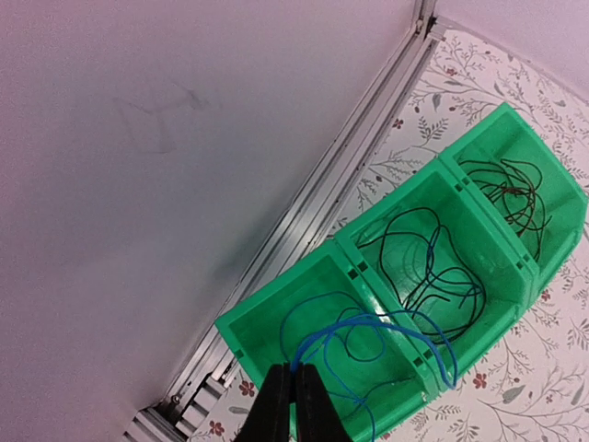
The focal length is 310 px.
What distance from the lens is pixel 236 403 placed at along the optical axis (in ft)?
0.959

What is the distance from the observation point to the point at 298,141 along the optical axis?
0.315m

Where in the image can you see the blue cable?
(368,319)

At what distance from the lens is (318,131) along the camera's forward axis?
13.68 inches

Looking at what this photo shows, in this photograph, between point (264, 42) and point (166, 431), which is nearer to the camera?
point (264, 42)

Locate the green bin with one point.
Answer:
[268,322]

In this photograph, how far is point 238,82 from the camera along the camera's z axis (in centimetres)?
18.4

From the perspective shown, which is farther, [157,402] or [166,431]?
[157,402]

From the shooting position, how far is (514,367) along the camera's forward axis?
0.259m

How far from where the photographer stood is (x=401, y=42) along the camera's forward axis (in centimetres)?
43.3

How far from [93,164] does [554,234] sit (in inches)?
17.01

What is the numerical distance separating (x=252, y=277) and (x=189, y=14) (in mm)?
303

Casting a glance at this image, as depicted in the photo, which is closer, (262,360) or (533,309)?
(262,360)

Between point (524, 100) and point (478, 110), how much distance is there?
93mm

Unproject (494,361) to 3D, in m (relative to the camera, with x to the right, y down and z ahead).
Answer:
(0.219, 0.156, 0.266)

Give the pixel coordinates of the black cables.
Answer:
[433, 277]

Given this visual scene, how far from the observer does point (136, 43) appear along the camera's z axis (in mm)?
108

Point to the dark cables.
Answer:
[515,193]

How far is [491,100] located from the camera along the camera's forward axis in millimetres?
353

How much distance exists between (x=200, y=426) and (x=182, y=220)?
9.66 inches

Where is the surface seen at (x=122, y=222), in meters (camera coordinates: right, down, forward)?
(-0.095, 0.003, 0.160)
